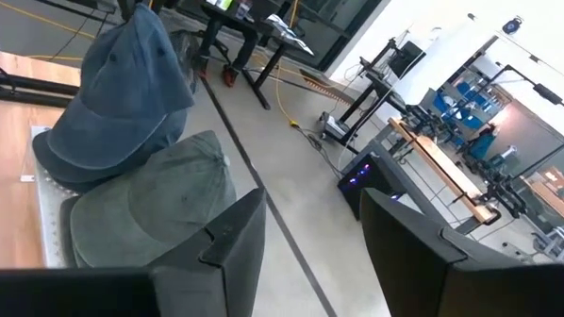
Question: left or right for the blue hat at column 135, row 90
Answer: left

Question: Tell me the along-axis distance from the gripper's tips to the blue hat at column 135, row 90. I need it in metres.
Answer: around 0.325m

